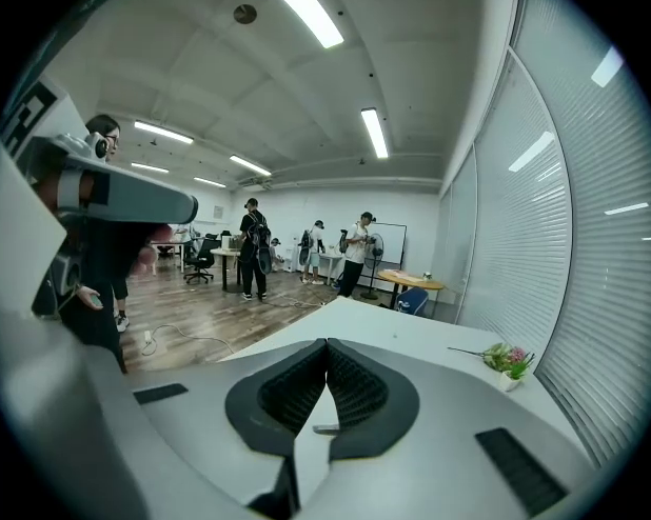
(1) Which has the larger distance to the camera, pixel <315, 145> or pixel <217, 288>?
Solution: In this photo, of pixel <315, 145> and pixel <217, 288>, the more distant one is pixel <315, 145>.
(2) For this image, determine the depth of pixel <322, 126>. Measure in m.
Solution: In this image, the depth of pixel <322, 126> is roughly 2.98 metres.
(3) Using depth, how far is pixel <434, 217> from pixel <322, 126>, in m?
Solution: Pixel <434, 217> and pixel <322, 126> sit about 3.27 metres from each other.
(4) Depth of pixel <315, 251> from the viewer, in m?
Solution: The distance between the lens and pixel <315, 251> is 3.92 metres.
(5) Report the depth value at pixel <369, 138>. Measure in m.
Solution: From where the picture was taken, pixel <369, 138> is about 3.19 metres away.
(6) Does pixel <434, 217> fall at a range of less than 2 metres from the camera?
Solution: No
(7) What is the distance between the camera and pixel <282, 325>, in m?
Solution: As far as I can tell, pixel <282, 325> is 1.99 metres from the camera.
